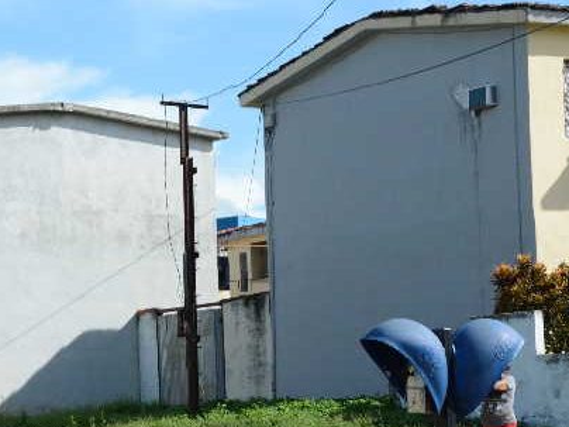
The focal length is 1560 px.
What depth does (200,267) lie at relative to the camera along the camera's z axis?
36.1 meters

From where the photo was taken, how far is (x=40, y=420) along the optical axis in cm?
2682

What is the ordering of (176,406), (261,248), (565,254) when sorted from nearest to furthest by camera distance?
(565,254)
(176,406)
(261,248)

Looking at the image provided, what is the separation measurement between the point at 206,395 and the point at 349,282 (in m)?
4.99

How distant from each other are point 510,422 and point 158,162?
66.8 feet

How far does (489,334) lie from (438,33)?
11871 millimetres

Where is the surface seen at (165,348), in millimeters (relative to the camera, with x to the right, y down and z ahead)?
(-2595, 2953, 33908)

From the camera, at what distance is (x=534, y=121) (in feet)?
83.5

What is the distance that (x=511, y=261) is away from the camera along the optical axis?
2545 centimetres

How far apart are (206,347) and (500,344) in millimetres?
16490

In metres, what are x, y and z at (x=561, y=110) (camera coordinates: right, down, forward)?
(4.48, -1.66, 25.76)

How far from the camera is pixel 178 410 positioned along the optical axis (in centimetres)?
2762

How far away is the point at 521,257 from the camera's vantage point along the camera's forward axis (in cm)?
2298

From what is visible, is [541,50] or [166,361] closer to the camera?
[541,50]

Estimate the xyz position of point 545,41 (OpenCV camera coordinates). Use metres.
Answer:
(4.22, -2.78, 25.75)

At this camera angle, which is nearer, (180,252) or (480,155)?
(480,155)

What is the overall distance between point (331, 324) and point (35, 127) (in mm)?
8492

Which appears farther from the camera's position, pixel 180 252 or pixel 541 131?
pixel 180 252

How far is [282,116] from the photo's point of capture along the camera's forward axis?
30824 millimetres

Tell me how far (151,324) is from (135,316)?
0.55 metres

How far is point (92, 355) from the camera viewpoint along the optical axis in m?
34.1

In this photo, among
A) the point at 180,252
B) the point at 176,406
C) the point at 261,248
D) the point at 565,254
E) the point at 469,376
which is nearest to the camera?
the point at 469,376

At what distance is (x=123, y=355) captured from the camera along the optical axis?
34643 millimetres
